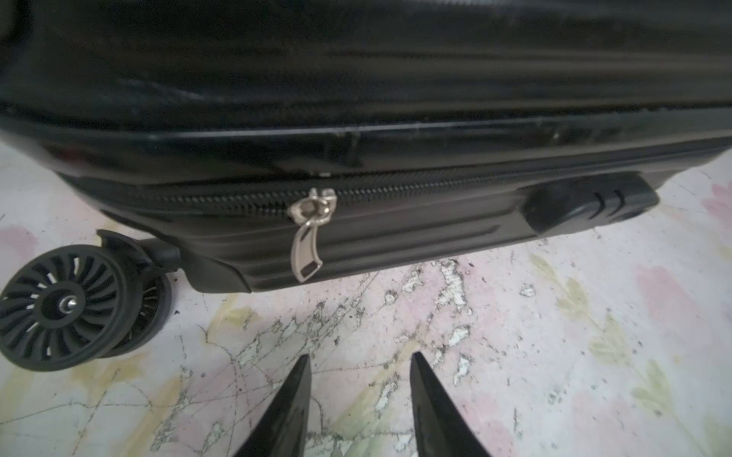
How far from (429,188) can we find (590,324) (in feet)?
0.67

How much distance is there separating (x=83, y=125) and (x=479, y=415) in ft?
0.69

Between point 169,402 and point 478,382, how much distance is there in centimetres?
18.0

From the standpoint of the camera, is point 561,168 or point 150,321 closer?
point 561,168

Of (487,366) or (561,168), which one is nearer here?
(561,168)

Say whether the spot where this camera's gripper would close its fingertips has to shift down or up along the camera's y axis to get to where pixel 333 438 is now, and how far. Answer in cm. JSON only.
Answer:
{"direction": "down", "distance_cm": 6.0}

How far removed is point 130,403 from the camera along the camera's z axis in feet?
0.44

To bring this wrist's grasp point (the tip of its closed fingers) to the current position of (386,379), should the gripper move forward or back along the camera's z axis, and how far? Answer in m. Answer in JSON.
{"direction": "forward", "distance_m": 0.062}

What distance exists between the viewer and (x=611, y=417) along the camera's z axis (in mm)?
165

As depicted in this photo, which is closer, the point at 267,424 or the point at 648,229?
the point at 267,424

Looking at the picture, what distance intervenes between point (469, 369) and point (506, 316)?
49mm

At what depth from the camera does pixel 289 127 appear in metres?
0.06

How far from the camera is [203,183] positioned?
2.62 inches

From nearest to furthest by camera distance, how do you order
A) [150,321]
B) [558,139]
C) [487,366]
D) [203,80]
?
[203,80], [558,139], [150,321], [487,366]

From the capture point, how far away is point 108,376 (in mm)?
139

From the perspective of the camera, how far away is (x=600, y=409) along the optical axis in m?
0.17

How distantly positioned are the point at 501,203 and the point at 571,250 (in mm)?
166

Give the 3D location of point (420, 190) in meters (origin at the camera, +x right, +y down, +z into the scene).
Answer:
(0.020, -0.010, 0.088)

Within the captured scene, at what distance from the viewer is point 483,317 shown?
0.611ft

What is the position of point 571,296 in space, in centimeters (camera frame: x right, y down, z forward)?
(16.8, 5.6, 20.5)

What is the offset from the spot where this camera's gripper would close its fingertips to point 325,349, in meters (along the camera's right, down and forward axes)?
(-0.023, 0.024, 0.066)

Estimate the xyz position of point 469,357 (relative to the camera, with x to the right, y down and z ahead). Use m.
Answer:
(0.072, 0.084, 0.171)

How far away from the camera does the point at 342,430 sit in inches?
5.58

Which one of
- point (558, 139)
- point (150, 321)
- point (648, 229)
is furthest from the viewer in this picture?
point (648, 229)

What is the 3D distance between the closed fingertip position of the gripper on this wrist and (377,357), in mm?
74

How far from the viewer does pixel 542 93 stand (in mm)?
69

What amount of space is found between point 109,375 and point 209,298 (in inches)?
2.25
